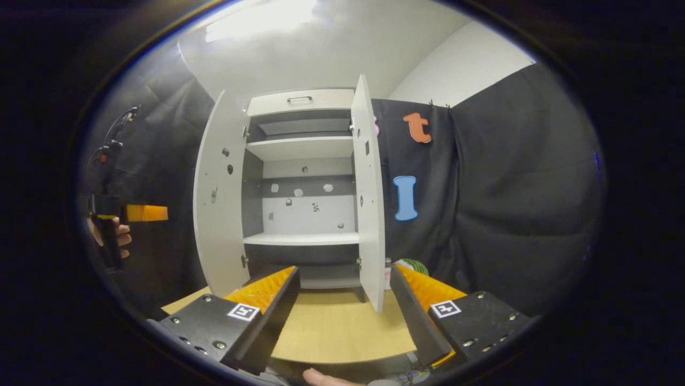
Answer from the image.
Input: what is distance of the spot at pixel (343,324) to the camera
Give it in mm. Digits only.
Output: 463
Input: Less than 1600 millimetres from the camera: is that where the white shoe cabinet located at (299,239) is? (yes/no)
Output: Yes
Input: Depth estimate for the dark handle located at (298,99), please. Give it in mm. Digits only.
Output: 689
